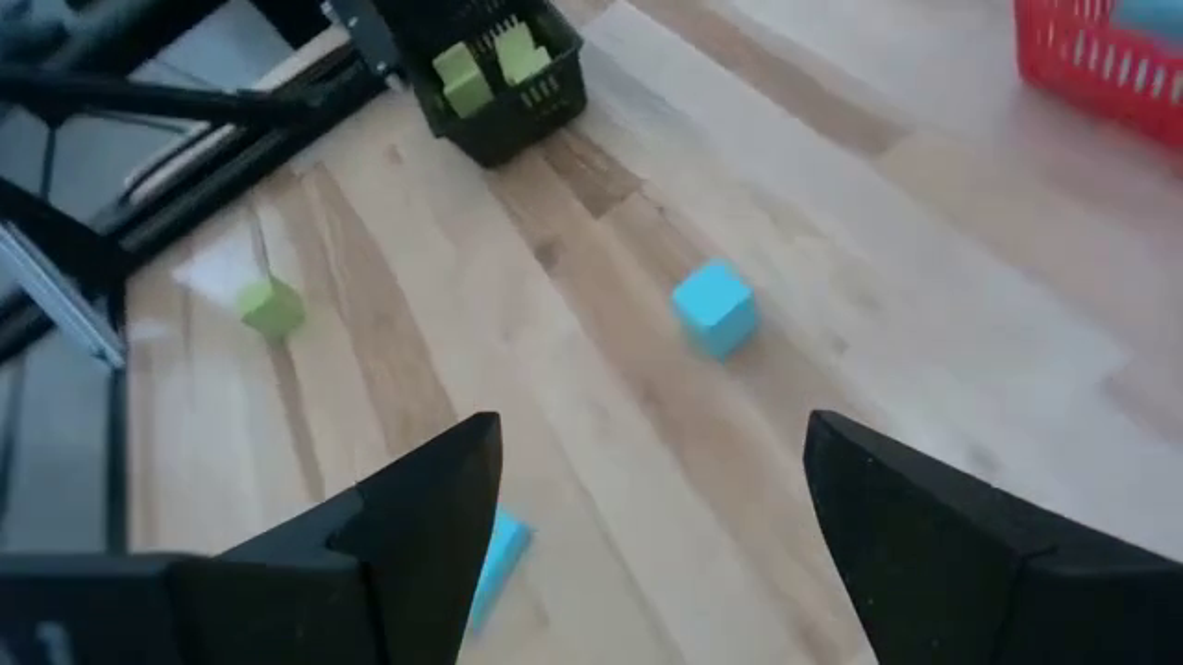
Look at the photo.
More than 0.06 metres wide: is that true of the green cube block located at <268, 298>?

no

